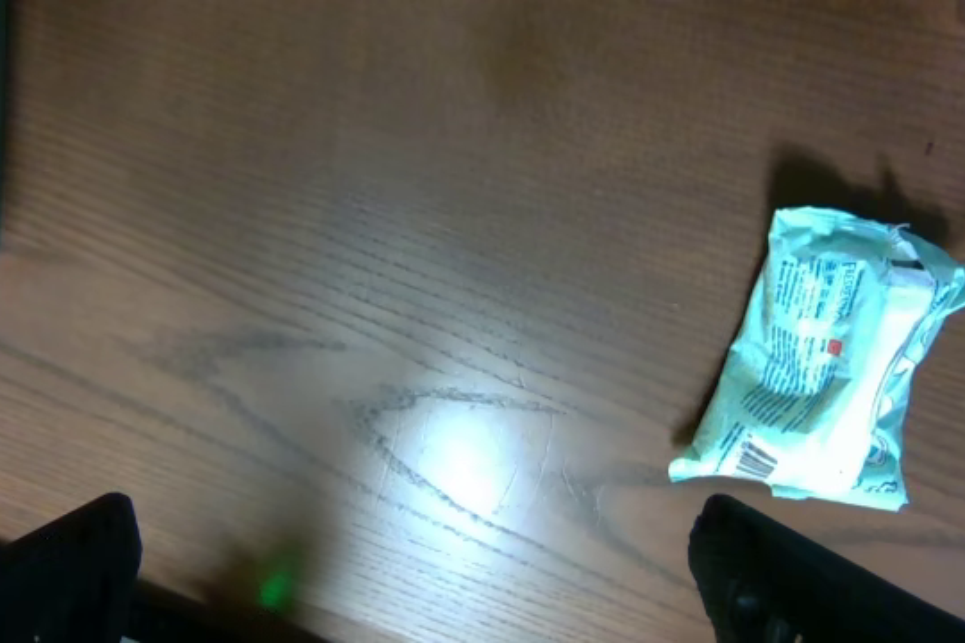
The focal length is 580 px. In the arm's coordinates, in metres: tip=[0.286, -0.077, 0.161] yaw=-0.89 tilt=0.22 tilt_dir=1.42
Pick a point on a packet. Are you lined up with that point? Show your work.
Packet: at (860, 286)
Going straight down, the gripper lands at: (466, 285)
Gap right in the image ≈ 0.138 m
Gap up in the image ≈ 0.015 m
Image right, in the arm's axes = (cos(yaw), sin(yaw)) = (cos(-0.89), sin(-0.89)) = (0.629, -0.777)
Image up, in the arm's axes = (-sin(yaw), cos(yaw)) = (0.777, 0.629)
Move = gap right × image right + gap up × image up = 0.138 × (0.629, -0.777) + 0.015 × (0.777, 0.629) = (0.098, -0.098) m
Target = tip + move = (0.286, -0.077) + (0.098, -0.098) = (0.384, -0.175) m
Length of the move = √(0.098² + (-0.098)²) = 0.139 m
Lined up (within 0.02 m)? 0.139 ≥ 0.02, so no
